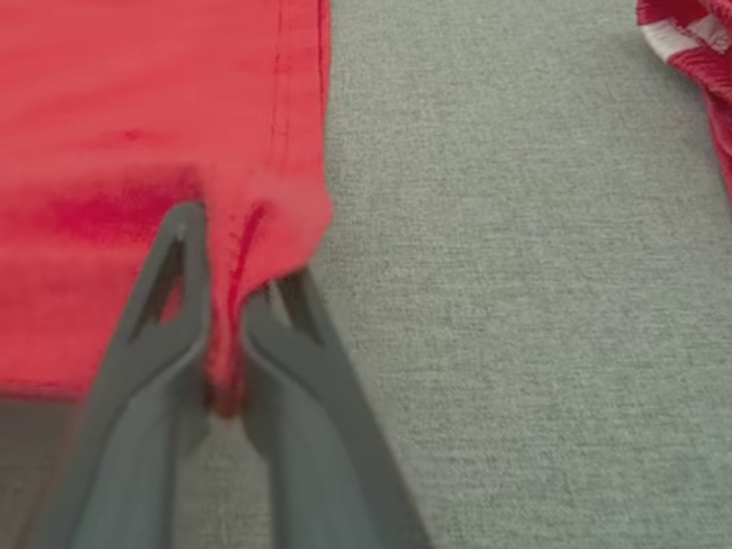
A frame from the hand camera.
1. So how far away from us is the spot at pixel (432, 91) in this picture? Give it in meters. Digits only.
0.301
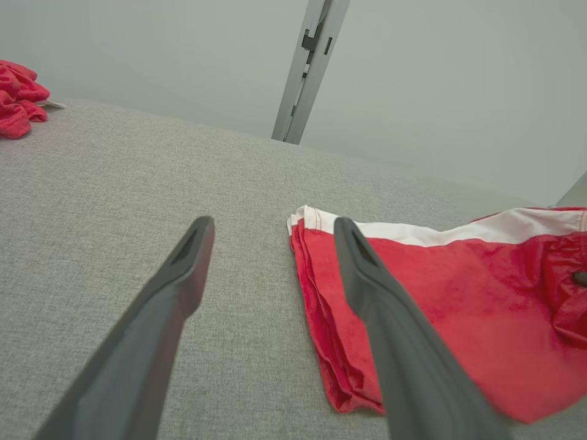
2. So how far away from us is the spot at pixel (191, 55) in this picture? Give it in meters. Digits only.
0.599
